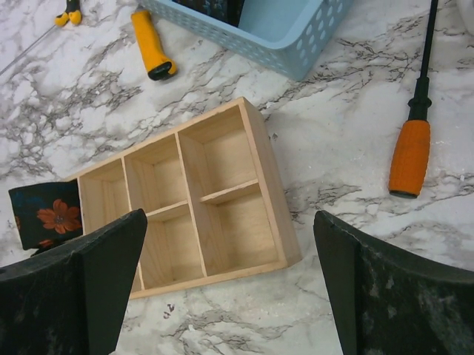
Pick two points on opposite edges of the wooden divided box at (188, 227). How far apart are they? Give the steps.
Real size ~ 15.6 cm
Endpoints: (162, 134), (204, 284)
Size in the image = sqrt((204 - 162)**2 + (284 - 134)**2) = 156 px
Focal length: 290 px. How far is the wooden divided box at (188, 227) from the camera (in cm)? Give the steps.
Depth = focal length * real size / size in the image = 290 * 15.6 / 156 = 29.0 cm
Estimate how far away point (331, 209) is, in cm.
27.7
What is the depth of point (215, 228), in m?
0.307
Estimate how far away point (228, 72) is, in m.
0.345
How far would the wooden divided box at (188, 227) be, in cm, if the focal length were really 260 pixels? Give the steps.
Depth = focal length * real size / size in the image = 260 * 15.6 / 156 = 26.0 cm
